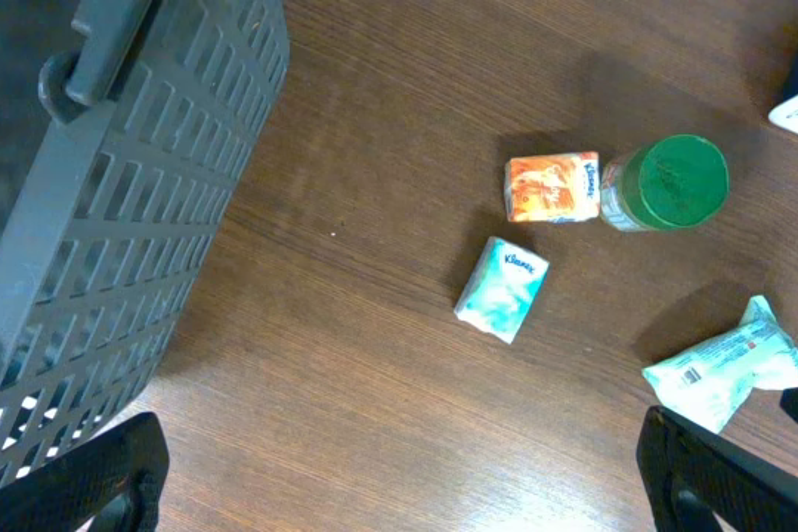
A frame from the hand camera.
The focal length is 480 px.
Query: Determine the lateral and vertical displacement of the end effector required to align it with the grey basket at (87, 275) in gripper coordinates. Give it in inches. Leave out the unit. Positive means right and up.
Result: (-5.5, -0.9)
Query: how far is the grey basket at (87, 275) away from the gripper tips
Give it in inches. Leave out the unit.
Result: 7.3
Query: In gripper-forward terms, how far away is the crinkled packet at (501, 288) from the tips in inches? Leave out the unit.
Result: 10.7
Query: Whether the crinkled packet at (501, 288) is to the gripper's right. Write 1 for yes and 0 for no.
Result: 1
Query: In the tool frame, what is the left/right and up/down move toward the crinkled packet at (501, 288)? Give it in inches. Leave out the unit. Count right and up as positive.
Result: (3.0, -4.6)
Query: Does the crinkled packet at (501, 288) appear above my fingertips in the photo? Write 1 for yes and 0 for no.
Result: 1
